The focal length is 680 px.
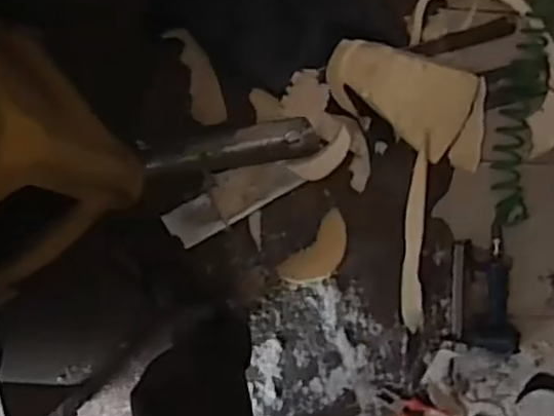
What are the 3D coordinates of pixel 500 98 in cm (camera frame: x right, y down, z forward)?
(41.6, -20.5, 124.0)

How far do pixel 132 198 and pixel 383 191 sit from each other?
0.446 meters

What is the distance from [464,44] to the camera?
4.118 ft

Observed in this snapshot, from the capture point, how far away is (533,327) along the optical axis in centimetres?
129.4

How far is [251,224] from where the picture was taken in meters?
1.229

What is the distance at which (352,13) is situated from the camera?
121.7 centimetres

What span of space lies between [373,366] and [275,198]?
0.358 metres

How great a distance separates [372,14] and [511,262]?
0.534m

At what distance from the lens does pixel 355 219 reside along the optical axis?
1245mm

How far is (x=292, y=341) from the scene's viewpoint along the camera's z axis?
122.9 cm

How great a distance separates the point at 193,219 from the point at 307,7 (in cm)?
42.7

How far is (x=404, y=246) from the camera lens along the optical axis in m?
1.249

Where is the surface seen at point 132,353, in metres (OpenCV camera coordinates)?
(-0.249, 0.253, 1.204)

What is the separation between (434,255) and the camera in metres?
1.257

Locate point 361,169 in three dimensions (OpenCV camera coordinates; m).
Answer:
(0.156, -0.070, 1.239)

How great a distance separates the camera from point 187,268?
47.94 inches

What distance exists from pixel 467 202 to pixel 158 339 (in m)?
0.612

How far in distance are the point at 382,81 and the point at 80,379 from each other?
732 mm
